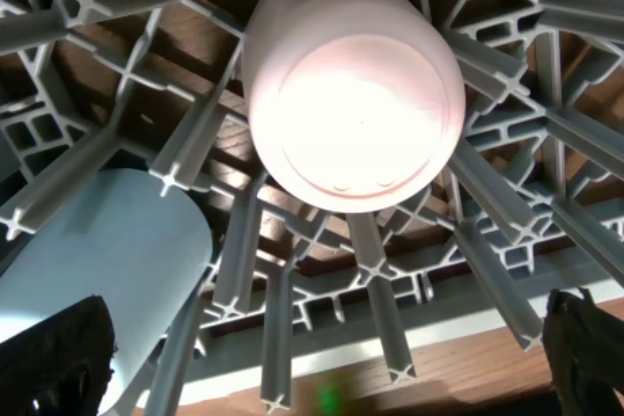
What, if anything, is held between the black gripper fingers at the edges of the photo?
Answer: The gripper does not appear to be holding anything.
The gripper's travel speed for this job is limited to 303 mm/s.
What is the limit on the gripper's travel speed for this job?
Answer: 303 mm/s
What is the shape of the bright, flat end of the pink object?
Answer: Circular
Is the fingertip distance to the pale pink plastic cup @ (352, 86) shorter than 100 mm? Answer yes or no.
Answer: yes
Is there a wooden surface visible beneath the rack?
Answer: Yes, a brown wooden surface is visible beneath the rack.
